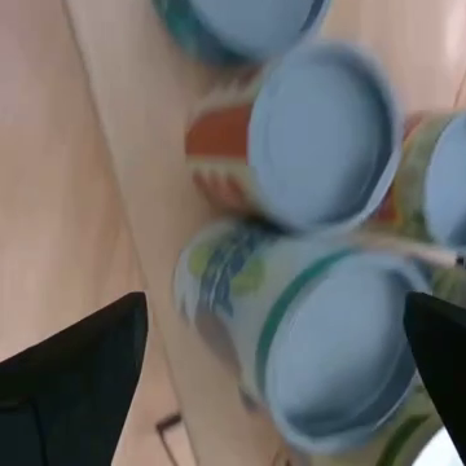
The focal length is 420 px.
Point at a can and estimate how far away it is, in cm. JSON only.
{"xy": [293, 135], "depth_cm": 14.3}
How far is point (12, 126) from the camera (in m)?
0.273
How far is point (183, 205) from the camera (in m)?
0.182
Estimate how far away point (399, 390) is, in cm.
14.2
